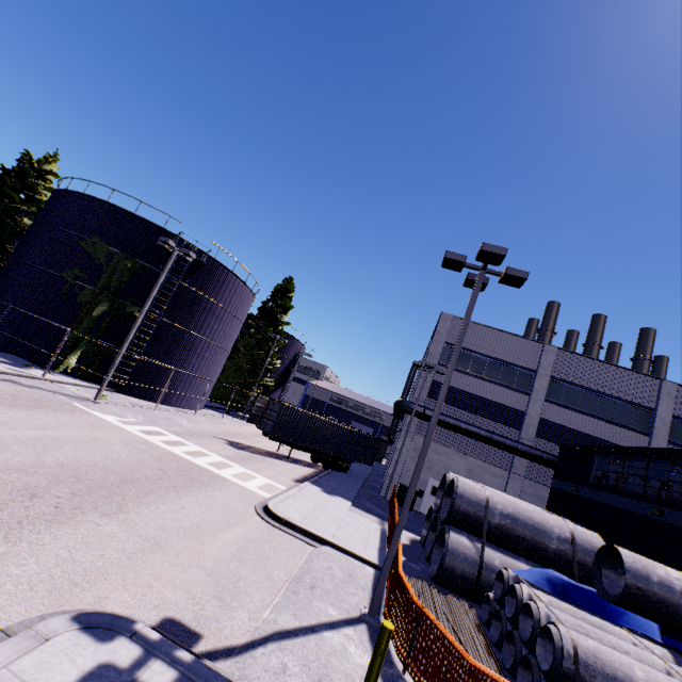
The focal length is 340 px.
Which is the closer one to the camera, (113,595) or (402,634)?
(113,595)

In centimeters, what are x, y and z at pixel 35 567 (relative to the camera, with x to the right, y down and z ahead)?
(-538, 399, 601)

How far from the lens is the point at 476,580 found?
1168 cm

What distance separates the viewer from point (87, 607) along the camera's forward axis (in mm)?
5609

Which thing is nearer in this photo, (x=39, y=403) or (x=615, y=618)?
(x=615, y=618)

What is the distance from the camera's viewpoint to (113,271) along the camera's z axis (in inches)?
945

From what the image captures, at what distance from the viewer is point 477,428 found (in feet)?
79.3

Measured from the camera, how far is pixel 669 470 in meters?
13.2

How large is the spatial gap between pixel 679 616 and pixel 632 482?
1102 centimetres

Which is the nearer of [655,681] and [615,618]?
[655,681]

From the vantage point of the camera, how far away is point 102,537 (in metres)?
7.59

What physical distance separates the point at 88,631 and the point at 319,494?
13.6 meters

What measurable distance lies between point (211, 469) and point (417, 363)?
610 inches

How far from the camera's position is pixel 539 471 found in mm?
24172

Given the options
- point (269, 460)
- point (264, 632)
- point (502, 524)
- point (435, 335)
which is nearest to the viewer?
point (264, 632)

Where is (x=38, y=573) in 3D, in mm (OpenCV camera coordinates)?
(-5229, 4030, 5902)

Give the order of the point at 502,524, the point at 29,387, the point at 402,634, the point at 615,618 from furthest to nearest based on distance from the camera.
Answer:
the point at 29,387 → the point at 502,524 → the point at 615,618 → the point at 402,634

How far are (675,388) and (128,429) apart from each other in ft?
115

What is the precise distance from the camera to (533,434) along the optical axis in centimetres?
2467

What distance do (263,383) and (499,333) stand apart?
27386 mm

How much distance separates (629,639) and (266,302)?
39.5m

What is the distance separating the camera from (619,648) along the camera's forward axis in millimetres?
7719

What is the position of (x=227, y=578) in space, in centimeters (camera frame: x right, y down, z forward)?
(-264, 552, 794)
